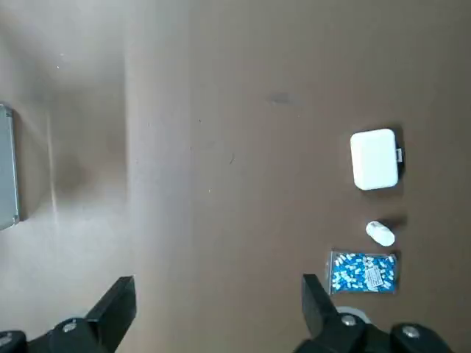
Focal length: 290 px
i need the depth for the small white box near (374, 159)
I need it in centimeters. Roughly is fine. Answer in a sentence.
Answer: The estimated depth of the small white box near (374, 159) from the camera is 52 centimeters.
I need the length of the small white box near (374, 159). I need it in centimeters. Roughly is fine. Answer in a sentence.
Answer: Tip to tip, the small white box near (374, 159) measures about 11 centimeters.
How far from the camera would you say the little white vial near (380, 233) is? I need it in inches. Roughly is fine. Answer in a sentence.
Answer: From the viewpoint of this photo, the little white vial near (380, 233) is 21 inches away.
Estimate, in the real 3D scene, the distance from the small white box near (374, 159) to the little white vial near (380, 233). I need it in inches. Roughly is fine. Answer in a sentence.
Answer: The straight-line distance between the small white box near (374, 159) and the little white vial near (380, 233) is 5 inches.
